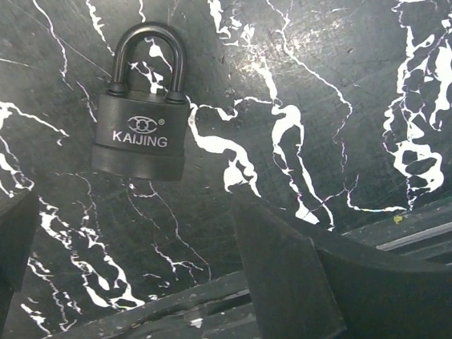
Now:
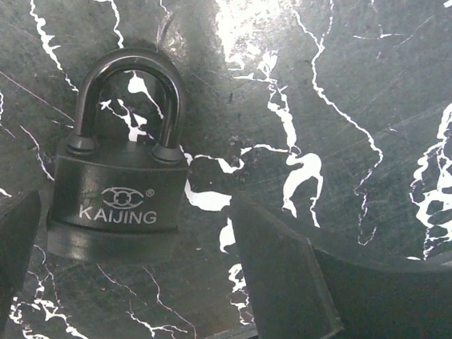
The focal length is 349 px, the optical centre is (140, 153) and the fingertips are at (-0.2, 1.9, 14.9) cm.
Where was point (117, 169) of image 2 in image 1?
[138, 102]
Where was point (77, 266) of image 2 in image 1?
[113, 198]
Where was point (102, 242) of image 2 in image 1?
[127, 159]
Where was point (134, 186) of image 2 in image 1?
[150, 115]
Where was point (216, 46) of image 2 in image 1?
[209, 22]
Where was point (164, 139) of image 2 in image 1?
[173, 85]
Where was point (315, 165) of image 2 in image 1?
[295, 115]
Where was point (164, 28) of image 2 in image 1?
[172, 10]
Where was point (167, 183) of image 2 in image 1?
[173, 115]
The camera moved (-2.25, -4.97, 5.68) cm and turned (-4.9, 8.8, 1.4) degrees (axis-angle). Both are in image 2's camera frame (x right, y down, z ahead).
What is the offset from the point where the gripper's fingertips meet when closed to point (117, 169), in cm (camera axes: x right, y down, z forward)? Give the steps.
In image 1: (138, 102)
Lens distortion: small
Without the rotation = (138, 102) rotated by (4.9, -8.8, -1.4) degrees = (82, 71)
Shift in y = 71 − 169 = -98 px
Pixels from centre = 71 − 153 = -82 px
Depth = (focal length × move down − pixels from centre × move ahead) / shift = (349 × (-4.97) − (-82) × 5.68) / (-98) = (-1734.53 − (-465.76)) / (-98) = -1268.77 / (-98) = 12.9 cm
Right of the camera = (x − centre x) × depth / focal length = (117 − 140) × 12.9 / 349 = -0.9 cm
Down from the camera = (y − centre y) × depth / focal length = (169 − 153) × 12.9 / 349 = 0.6 cm
Offset = (right, down, depth) − fingertips = (-0.9, 0.6, 12.9) − (-0.2, 1.9, 14.9) = (-0.7, -1.3, -2.0) cm
Would the fingertips close on that exact spot? no
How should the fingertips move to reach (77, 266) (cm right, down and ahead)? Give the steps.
In image 1: (113, 198)
Lens distortion: small
Without the rotation = (113, 198) rotated by (4.9, -8.8, -1.4) degrees = (59, 170)
Shift in y = 170 − 266 = -96 px
Pixels from centre = 170 − 153 = 17 px
Depth = (focal length × move down − pixels from centre × move ahead) / shift = (349 × (-4.97) − 17 × 5.68) / (-96) = (-1734.53 − 96.56) / (-96) = -1831.09 / (-96) = 19.1 cm
Right of the camera = (x − centre x) × depth / focal length = (77 − 140) × 19.1 / 349 = -3.4 cm
Down from the camera = (y − centre y) × depth / focal length = (266 − 153) × 19.1 / 349 = 6.2 cm
Offset = (right, down, depth) − fingertips = (-3.4, 6.2, 19.1) − (-0.2, 1.9, 14.9) = (-3.2, 4.3, 4.2) cm
Would the fingertips close on that exact spot? no
